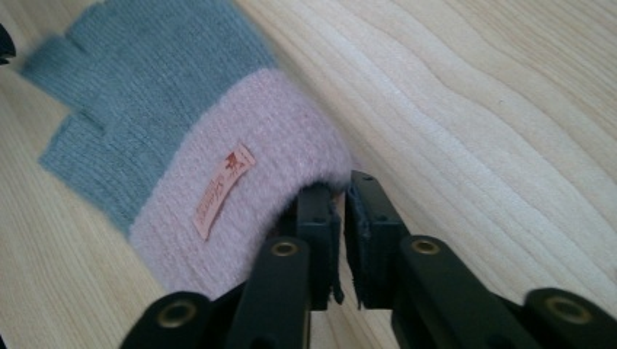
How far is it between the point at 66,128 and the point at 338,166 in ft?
0.411

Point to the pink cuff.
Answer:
[240, 197]

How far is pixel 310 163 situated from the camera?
0.090 metres

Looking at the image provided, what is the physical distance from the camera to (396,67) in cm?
14.2

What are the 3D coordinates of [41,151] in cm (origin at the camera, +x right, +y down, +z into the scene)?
(-13.4, -1.1, 15.8)

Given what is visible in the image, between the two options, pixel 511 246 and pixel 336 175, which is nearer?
pixel 336 175

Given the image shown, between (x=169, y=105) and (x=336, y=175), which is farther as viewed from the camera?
(x=169, y=105)

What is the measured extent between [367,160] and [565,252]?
0.083 m

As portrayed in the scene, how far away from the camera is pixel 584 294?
0.117m

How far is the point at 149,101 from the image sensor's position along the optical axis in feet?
0.430

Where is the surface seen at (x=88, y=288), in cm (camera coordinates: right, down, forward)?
(-10.0, 5.2, 14.2)

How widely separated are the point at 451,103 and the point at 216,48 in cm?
10.4

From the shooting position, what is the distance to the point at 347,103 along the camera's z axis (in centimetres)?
14.2

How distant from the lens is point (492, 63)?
0.449ft

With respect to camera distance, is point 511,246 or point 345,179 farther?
point 511,246

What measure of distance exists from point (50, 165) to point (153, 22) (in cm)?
8.4

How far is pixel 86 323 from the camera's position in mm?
139

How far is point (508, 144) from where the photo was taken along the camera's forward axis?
130 mm
